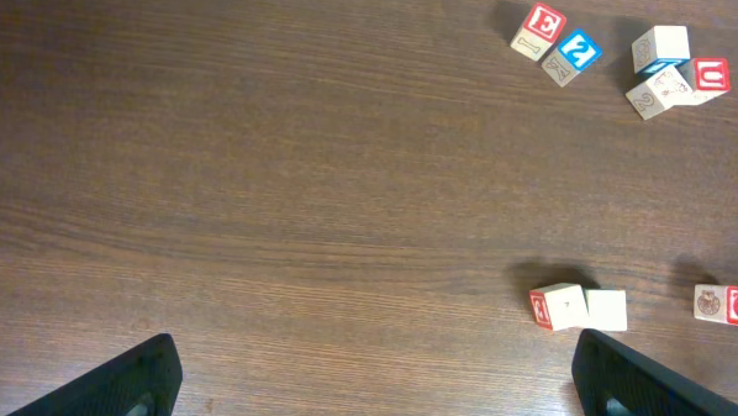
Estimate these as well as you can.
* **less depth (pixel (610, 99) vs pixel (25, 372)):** pixel (25, 372)
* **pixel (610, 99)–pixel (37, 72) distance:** 512 mm
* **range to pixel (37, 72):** 353 mm
